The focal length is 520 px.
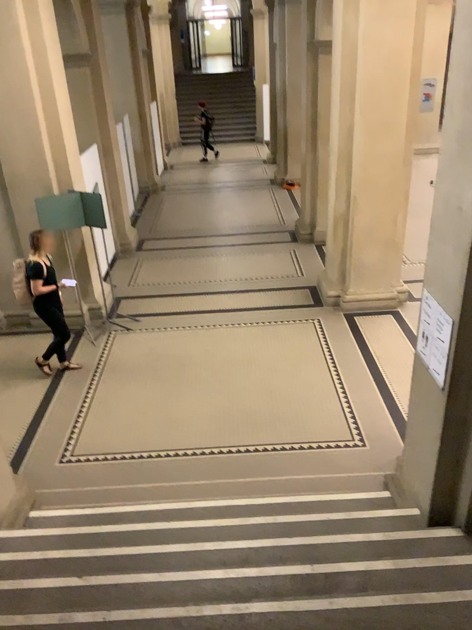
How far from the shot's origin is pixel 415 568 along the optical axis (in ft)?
9.22

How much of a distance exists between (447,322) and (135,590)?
2.22 m

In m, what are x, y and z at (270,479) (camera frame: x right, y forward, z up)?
(0.29, 4.23, -1.39)

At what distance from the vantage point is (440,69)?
2.72 metres

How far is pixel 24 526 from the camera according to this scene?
358cm

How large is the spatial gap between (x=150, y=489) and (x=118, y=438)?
86cm

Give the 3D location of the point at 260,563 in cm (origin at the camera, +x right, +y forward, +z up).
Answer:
(14, 291, -142)

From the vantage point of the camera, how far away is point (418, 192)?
3.03 m

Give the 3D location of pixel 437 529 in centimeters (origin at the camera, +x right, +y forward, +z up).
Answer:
(126, 325, -137)

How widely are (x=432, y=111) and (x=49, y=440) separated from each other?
4.16 m

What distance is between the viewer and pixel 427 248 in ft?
10.1

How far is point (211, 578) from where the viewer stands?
9.15 feet

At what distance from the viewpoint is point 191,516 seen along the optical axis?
11.8 ft

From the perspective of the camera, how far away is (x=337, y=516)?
3.52m

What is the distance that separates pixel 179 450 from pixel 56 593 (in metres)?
2.04

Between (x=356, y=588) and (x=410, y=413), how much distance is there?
1142mm

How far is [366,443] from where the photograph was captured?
461 centimetres
